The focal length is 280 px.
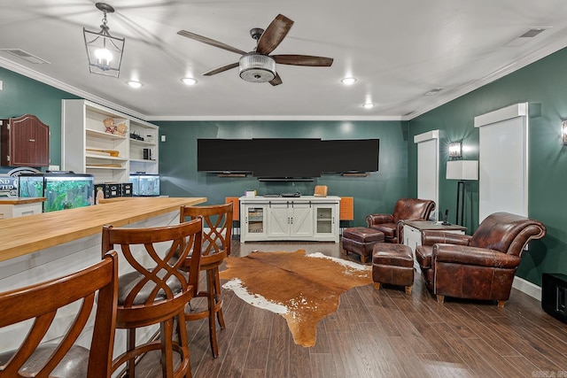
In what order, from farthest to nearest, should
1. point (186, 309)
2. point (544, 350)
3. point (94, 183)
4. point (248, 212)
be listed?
point (248, 212) > point (94, 183) > point (186, 309) > point (544, 350)

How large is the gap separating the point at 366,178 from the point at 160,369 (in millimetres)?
5202

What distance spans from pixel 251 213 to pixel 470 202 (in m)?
3.68

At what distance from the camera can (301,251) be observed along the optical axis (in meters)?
4.82

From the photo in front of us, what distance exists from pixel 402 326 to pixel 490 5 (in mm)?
2686

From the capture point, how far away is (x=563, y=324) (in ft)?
7.97

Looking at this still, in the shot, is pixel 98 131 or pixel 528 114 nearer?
pixel 528 114

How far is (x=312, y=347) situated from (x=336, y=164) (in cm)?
432

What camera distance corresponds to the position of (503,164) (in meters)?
3.44

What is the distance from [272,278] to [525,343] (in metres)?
2.42

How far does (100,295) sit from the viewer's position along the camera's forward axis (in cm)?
68

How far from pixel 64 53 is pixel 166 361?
3363mm

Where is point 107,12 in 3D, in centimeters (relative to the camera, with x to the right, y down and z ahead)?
(-141, -142, 225)

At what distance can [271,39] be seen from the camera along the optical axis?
7.15ft

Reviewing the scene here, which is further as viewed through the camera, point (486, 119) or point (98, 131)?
point (98, 131)

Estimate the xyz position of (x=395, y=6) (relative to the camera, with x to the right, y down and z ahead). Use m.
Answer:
(0.88, -1.43, 2.19)

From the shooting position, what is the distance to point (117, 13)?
7.42 feet

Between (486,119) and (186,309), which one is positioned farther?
(486,119)

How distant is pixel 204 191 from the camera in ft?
20.3

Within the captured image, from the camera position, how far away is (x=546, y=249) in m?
2.93

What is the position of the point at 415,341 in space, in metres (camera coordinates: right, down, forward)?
(1.03, 1.19, 2.19)

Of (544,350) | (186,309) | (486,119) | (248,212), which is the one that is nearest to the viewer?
(544,350)

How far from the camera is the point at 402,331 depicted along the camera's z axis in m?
2.33
